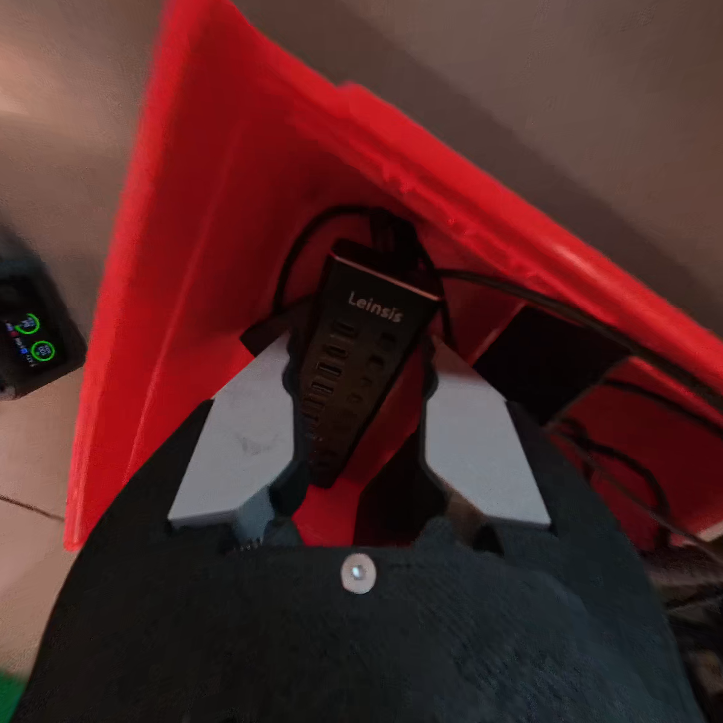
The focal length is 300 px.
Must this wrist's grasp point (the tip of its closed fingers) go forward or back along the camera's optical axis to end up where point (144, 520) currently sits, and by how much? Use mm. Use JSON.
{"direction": "back", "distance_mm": 91}

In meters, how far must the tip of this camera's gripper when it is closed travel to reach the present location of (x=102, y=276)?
0.171

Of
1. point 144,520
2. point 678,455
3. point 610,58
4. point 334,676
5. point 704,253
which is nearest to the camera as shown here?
point 334,676

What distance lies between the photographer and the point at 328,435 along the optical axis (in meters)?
0.180

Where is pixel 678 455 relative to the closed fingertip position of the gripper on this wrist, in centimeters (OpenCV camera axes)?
(18.7, 7.1, 2.6)

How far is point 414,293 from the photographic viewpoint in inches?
4.96

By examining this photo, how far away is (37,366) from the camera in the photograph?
0.602ft

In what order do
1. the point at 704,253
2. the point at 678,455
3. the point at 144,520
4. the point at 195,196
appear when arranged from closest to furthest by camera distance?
the point at 144,520
the point at 195,196
the point at 704,253
the point at 678,455

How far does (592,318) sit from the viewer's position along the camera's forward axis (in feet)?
0.319

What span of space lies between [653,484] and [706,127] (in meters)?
0.176

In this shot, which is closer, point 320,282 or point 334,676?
point 334,676

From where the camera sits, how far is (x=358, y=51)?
5.28 inches

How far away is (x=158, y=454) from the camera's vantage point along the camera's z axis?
0.074 meters

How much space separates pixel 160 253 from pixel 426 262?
109 mm

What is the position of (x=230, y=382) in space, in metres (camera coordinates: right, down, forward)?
(-0.042, 0.007, 0.098)

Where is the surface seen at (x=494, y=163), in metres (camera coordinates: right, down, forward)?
(0.065, -0.096, 0.148)

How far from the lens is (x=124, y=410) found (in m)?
0.118

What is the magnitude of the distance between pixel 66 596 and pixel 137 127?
199 millimetres

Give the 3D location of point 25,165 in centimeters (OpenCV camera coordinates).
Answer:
(-18.4, -10.7, 16.6)

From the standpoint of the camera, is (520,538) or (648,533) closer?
(520,538)

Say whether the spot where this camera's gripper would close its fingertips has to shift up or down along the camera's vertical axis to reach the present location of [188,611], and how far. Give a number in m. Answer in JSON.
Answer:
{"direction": "down", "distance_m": 0.052}

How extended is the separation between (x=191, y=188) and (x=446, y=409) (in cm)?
9.4

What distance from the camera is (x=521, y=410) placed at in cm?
8.8

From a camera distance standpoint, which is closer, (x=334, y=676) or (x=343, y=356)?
(x=334, y=676)

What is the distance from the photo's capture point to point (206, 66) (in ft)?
0.211

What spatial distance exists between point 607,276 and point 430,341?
0.060 metres

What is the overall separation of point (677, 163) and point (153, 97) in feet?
0.685
